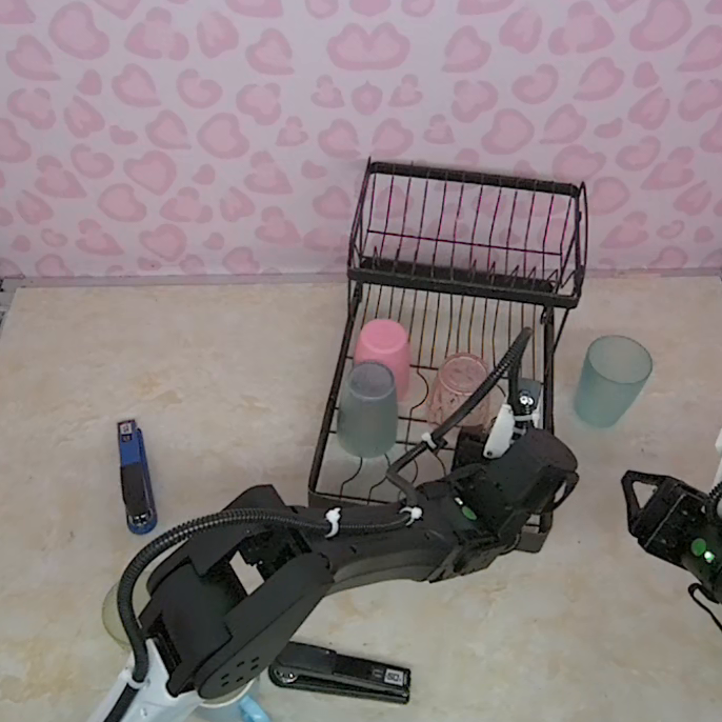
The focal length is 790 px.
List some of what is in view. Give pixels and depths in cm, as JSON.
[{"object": "opaque pink plastic cup", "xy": [385, 341], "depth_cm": 99.0}, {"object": "black stapler", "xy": [294, 663], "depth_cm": 80.6}]
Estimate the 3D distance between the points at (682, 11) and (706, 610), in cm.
69.8
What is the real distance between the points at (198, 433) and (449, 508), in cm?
45.2
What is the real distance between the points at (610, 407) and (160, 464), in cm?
59.6
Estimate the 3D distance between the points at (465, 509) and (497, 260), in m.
0.60
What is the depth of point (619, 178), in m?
1.13
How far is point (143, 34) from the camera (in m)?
0.97
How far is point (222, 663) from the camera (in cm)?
52.3
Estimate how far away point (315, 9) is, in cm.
95.0
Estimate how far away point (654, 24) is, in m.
0.96
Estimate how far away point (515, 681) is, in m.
0.85
